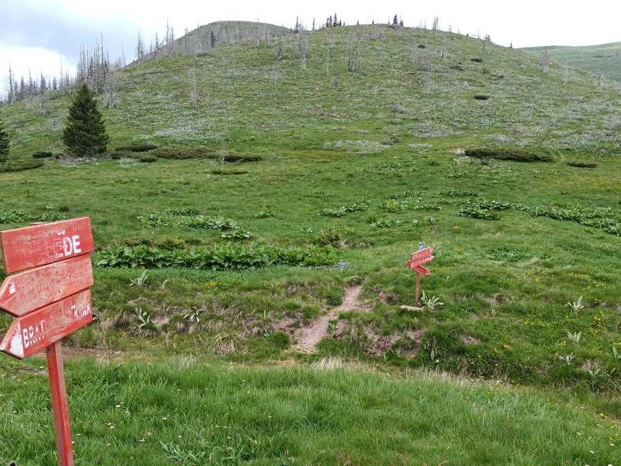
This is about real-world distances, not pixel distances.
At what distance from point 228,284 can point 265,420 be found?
762cm

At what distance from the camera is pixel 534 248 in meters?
15.5

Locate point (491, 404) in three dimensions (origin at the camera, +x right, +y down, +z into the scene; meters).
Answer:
(2.68, 2.54, 6.08)

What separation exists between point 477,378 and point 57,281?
27.8 feet

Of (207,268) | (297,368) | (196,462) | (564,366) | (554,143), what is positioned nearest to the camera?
(196,462)

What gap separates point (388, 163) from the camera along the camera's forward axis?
122 feet

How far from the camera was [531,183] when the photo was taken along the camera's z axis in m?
30.3

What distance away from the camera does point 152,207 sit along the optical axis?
78.4ft

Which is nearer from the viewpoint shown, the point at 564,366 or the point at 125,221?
the point at 564,366

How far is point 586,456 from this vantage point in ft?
15.8

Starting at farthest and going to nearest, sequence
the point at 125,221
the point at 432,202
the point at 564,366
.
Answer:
the point at 432,202 → the point at 125,221 → the point at 564,366

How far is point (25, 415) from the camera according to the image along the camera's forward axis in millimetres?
5322

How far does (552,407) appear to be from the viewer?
21.2ft

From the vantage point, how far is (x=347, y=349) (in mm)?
10489

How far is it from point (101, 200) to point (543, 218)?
25.2m

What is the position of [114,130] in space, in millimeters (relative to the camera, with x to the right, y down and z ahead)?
(-28245, -14809, 59853)

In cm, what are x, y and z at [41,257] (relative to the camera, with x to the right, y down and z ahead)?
(-249, 23, 386)

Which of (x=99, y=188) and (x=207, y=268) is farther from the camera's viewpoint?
(x=99, y=188)

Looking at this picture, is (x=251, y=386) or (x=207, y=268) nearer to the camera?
(x=251, y=386)

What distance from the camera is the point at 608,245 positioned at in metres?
16.5

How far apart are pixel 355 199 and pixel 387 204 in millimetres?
3101

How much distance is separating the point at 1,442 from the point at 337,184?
27.7m

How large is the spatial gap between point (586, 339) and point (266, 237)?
12.7 m
